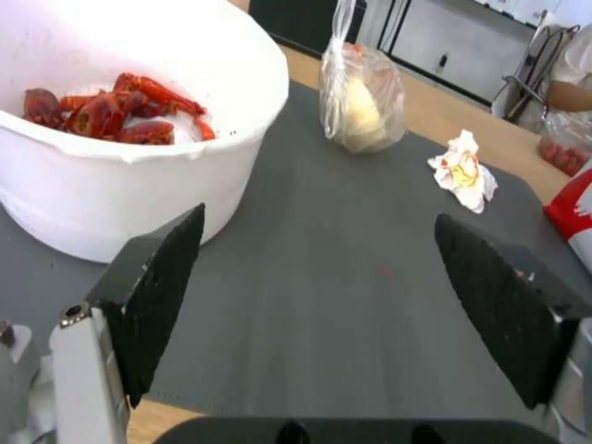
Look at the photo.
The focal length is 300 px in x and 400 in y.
- the surface at (140,153) camera depth: 13.8 cm
- farther item, the surface at (293,36) vs the surface at (100,45): the surface at (293,36)
- depth of the surface at (117,328): 7.4 cm
- the surface at (410,26) range from camera: 314.0 cm
